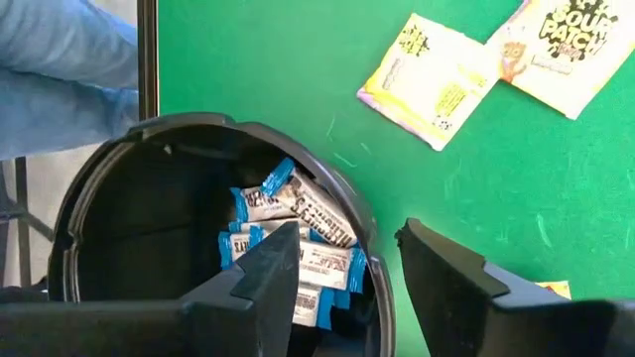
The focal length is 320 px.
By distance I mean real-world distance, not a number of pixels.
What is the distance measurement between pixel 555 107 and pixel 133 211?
11.43 inches

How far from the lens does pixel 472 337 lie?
6.3 cm

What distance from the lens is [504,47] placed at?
22.2 cm

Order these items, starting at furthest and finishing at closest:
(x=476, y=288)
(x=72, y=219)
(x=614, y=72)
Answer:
(x=614, y=72) → (x=72, y=219) → (x=476, y=288)

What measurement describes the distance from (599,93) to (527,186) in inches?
3.01

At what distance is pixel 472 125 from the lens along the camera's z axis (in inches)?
9.26

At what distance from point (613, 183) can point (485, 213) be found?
0.082 metres

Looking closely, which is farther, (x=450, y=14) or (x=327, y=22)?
(x=327, y=22)

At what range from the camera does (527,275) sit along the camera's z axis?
0.230 m

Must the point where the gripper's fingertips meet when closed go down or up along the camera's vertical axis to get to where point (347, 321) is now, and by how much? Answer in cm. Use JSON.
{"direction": "down", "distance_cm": 9.5}

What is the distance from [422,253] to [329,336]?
0.202m

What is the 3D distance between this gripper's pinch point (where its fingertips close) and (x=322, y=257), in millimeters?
145

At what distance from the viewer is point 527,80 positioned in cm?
22.0

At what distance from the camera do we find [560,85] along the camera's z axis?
0.705 feet

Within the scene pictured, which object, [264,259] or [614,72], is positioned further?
[614,72]

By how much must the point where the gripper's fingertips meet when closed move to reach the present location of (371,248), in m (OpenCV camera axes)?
(0.008, 0.009, 0.016)

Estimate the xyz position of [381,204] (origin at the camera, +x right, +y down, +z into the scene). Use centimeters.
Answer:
(4.6, 2.1, 25.4)

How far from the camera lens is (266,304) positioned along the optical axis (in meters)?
0.062

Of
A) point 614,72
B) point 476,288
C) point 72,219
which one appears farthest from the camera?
point 614,72

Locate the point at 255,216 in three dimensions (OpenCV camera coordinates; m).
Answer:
(-0.056, 0.032, 0.270)

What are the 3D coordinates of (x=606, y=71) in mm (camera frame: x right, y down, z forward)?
(187, -70, 209)

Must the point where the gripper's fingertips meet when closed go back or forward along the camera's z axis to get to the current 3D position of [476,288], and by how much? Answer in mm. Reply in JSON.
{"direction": "back", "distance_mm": 47}

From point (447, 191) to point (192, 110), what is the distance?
0.232 metres

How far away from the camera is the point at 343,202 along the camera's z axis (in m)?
0.126

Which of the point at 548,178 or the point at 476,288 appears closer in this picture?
the point at 476,288

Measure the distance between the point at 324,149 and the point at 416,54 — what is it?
100mm

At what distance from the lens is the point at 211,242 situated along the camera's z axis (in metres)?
0.280
